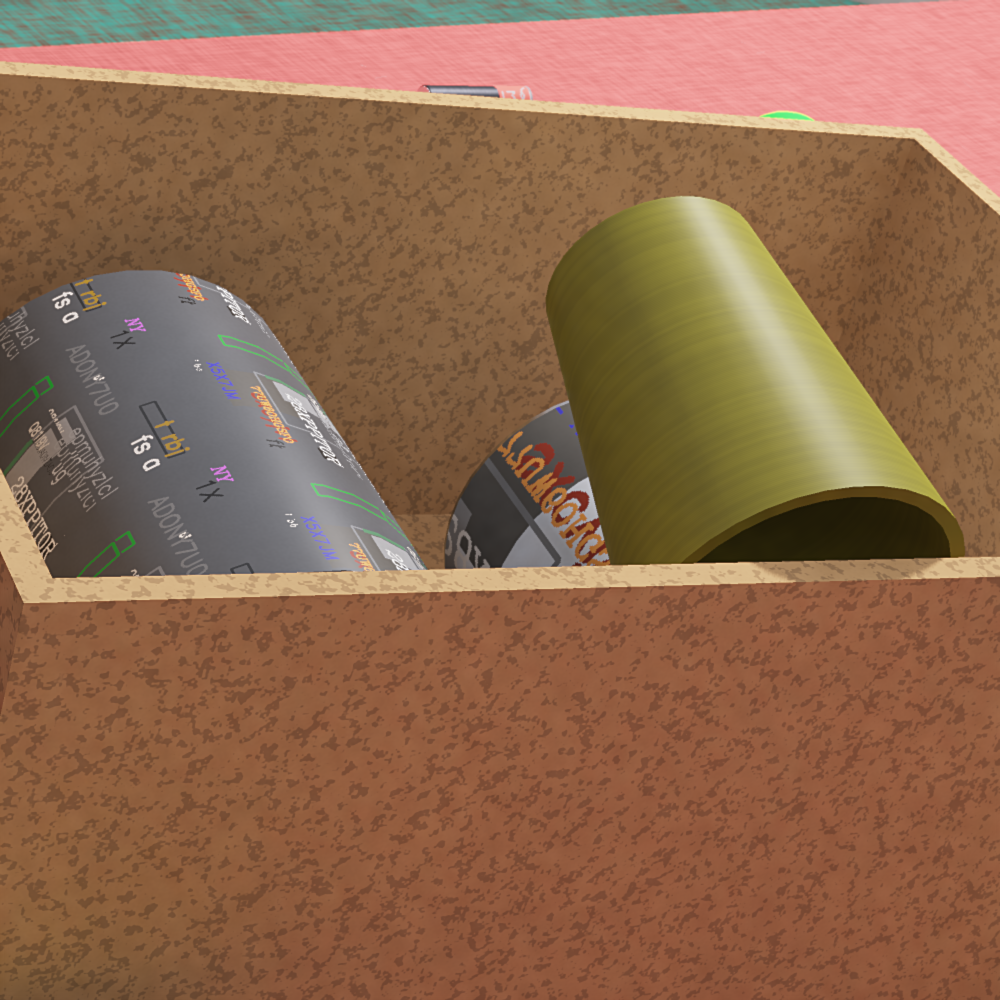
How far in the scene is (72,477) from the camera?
529 millimetres

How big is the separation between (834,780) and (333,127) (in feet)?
0.663

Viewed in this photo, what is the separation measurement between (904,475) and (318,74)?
0.486 m

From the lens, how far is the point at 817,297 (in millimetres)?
706

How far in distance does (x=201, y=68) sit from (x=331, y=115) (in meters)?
0.314

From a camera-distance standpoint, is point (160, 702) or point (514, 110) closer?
point (160, 702)

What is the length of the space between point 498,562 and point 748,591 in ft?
0.442

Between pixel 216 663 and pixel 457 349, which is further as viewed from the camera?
pixel 457 349

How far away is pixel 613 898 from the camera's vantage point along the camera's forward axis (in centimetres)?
50.5

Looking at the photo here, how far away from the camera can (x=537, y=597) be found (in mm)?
451

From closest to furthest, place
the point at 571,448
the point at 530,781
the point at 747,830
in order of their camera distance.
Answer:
the point at 530,781
the point at 747,830
the point at 571,448

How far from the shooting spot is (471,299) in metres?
0.659

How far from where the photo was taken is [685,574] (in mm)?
468

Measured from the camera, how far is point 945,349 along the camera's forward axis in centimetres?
67.7

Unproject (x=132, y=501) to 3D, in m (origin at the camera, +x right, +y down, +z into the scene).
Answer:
(-0.072, 0.000, 0.516)

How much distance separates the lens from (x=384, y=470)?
2.227ft

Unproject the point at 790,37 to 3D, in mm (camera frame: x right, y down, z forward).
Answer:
(122, -194, 1106)
